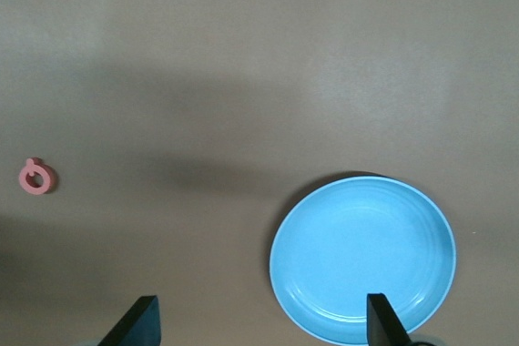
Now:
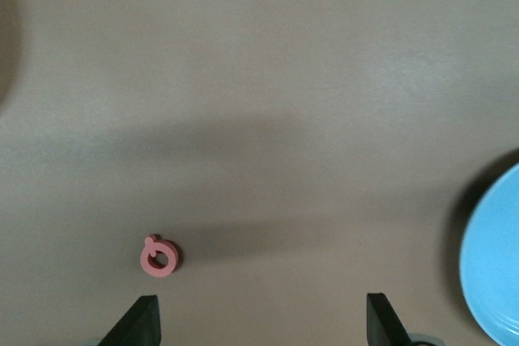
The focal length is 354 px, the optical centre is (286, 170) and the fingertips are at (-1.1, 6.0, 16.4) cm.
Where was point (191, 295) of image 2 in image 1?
[57, 216]
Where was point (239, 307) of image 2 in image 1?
[94, 235]
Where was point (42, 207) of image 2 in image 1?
out of view
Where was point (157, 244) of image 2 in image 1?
[37, 166]
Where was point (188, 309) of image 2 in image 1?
[52, 226]
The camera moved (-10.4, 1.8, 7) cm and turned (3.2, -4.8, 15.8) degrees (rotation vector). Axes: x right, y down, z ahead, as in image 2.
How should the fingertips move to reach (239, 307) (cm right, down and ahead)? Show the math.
Same point in image 1: (94, 235)
Lens distortion: small
With the camera's turn undone = (94, 235) rotated by (-3.2, 4.8, -15.8) degrees = (154, 298)
Shift in x = 154 - 239 = -85 px
Pixels from centre = 154 - 286 = -132 px
Depth = (focal length * move right - pixels from centre * move ahead) / shift = (354 * (-10.4) - (-132) * 7) / (-85) = (-3681.6 - (-924)) / (-85) = -2757.6 / (-85) = 32.4 cm
Right of the camera = (x - centre x) * depth / focal length = (239 - 286) * 32.4 / 354 = -4.3 cm
Down from the camera = (y - centre y) * depth / focal length = (307 - 170) * 32.4 / 354 = 12.5 cm
Offset = (right, down, depth) - fingertips = (-4.3, 12.5, 32.4) - (-1.1, 6.0, 16.4) = (-3.2, 6.5, 16.0) cm
Between the fingers? no
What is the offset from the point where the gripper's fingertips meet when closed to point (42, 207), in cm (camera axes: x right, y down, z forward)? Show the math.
Same point in image 1: out of view, so can't triangulate
Estimated depth: about 31.5 cm
Right of the camera: about -22.1 cm
Down from the camera: about 3.3 cm
Offset = (right, down, depth) - fingertips = (-22.1, 3.3, 31.5) - (-1.1, 6.0, 16.4) = (-21.0, -2.7, 15.1) cm
Between the fingers? no
